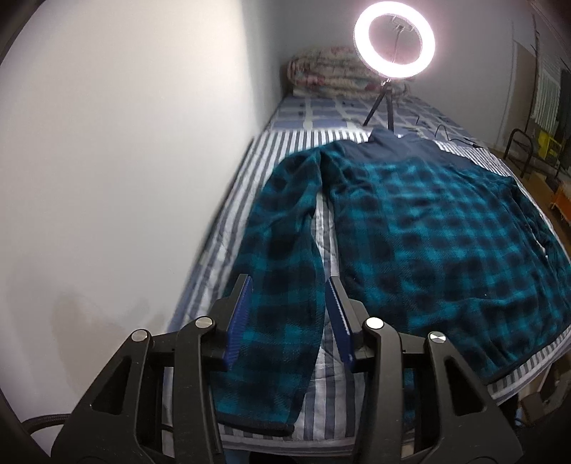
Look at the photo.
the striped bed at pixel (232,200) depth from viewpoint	40.3 cm
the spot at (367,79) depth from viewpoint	96.3 cm
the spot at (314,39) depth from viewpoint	95.7 cm
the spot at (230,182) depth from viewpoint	47.4 cm
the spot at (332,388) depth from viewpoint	18.3 cm
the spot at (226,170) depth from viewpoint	45.2 cm
